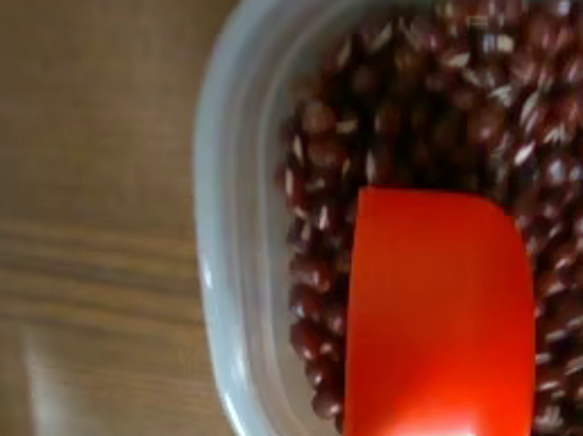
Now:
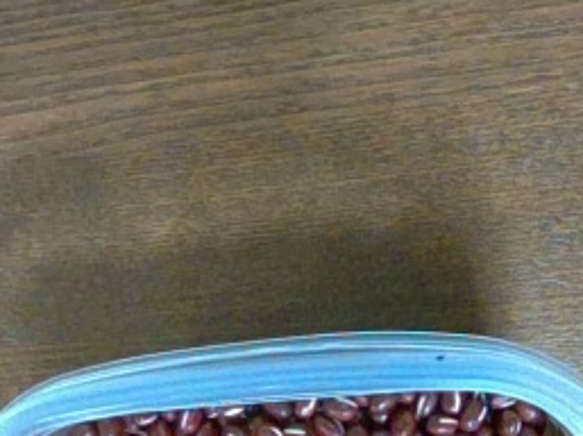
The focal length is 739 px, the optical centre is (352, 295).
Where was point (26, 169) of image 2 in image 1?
out of view
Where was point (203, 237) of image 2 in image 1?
out of view
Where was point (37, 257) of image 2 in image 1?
out of view
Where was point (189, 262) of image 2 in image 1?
out of view
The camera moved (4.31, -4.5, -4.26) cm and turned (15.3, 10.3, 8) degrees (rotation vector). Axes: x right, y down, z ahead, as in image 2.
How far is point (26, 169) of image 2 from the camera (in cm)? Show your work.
Same point in image 1: out of view, so can't triangulate
Depth by eye ≈ 23.3 cm
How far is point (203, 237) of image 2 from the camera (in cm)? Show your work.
Same point in image 1: out of view, so can't triangulate
Depth by eye ≈ 22.9 cm
